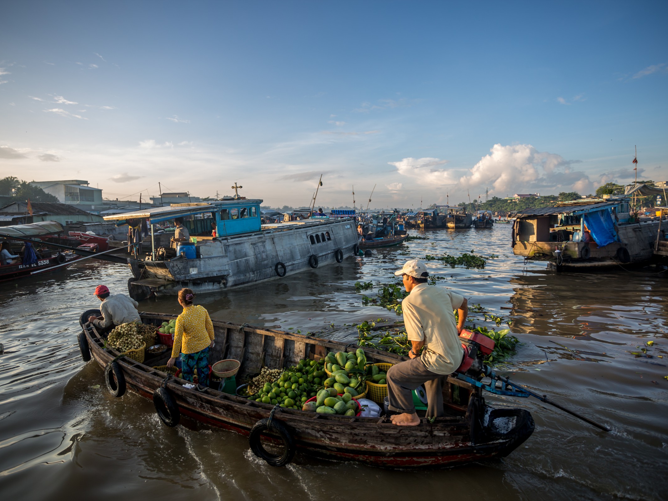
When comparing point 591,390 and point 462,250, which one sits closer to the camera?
point 591,390

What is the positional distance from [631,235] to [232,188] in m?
23.8

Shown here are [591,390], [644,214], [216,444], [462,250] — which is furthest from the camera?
[644,214]

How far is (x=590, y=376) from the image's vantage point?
6.90 m

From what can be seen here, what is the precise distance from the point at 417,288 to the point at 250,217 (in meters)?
15.5

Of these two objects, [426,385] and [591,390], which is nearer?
[426,385]

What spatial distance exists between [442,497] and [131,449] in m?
4.72

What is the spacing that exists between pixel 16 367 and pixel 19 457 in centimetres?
431

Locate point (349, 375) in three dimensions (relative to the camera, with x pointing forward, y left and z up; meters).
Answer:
(5.41, -0.26, -2.03)

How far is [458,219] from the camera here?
53616mm

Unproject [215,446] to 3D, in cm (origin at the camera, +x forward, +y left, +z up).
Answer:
(528, 187, -311)

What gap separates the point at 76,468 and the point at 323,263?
1889 cm

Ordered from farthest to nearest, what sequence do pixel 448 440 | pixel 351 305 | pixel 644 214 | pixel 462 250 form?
pixel 644 214
pixel 462 250
pixel 351 305
pixel 448 440

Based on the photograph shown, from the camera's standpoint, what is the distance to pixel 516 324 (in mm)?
10334

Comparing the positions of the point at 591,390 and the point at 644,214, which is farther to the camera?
the point at 644,214

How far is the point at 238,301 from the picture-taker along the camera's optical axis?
1461 centimetres

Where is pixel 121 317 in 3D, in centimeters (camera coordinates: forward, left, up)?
(794, 506, -161)

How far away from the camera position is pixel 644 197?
2614 centimetres

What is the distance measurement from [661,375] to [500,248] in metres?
26.8

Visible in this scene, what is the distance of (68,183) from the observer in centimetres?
5445

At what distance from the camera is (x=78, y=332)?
10.7 metres

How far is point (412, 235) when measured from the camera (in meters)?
49.7

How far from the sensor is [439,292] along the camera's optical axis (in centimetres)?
402
